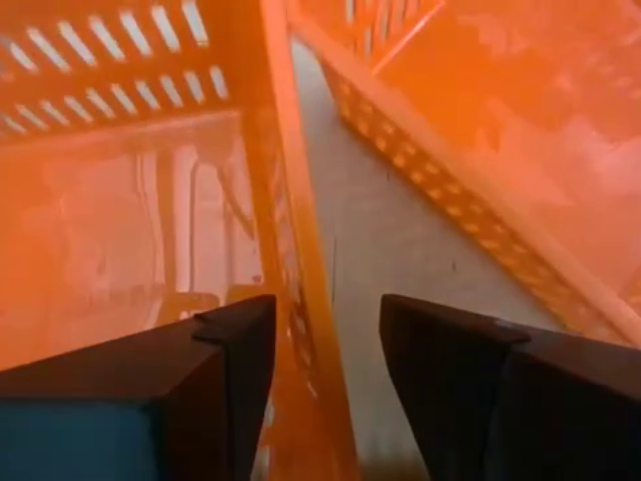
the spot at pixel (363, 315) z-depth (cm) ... 14
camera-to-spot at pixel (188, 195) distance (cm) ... 14
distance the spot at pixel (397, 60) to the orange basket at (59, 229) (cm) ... 13
